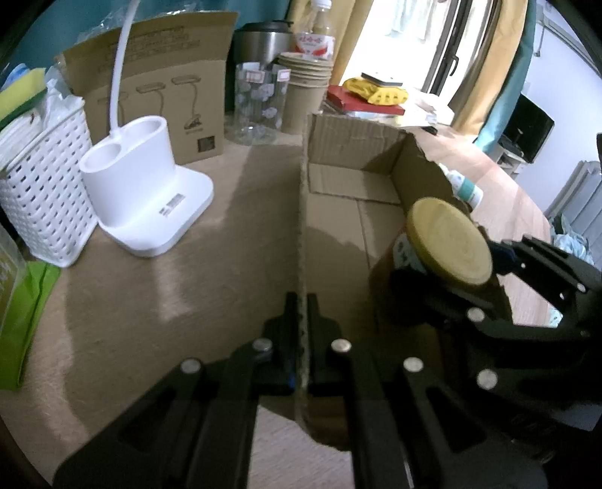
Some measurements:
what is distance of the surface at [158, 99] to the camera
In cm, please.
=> around 16.0 centimeters
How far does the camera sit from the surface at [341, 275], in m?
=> around 0.173 meters
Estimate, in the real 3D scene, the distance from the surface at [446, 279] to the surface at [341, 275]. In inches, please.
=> around 3.7 inches
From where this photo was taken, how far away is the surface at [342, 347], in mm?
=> around 77 millimeters
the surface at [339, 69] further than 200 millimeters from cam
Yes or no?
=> yes
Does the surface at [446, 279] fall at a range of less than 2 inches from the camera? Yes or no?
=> no
